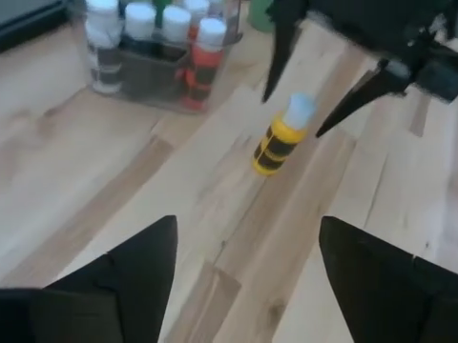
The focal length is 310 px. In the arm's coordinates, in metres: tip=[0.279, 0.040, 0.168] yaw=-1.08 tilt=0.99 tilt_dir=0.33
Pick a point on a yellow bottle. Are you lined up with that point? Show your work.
Yellow bottle: pixel (286, 132)
Going straight down, the gripper lands at: (188, 321)
Error right in the image ≈ 0.070 m
Error up in the image ≈ 0.153 m
Image right, in the arm's axes = (cos(yaw), sin(yaw)) = (cos(-1.08), sin(-1.08)) = (0.471, -0.882)
Image up, in the arm's axes = (-sin(yaw), cos(yaw)) = (0.882, 0.471)
Move = error right × image right + error up × image up = 0.070 × (0.471, -0.882) + 0.153 × (0.882, 0.471) = (0.168, 0.010) m
Goal = tip + move = (0.279, 0.040) + (0.168, 0.010) = (0.447, 0.050) m
Length of the move = √(0.168² + 0.010²) = 0.168 m
Lined up (within 0.02 m)? 0.168 ≥ 0.02, so no
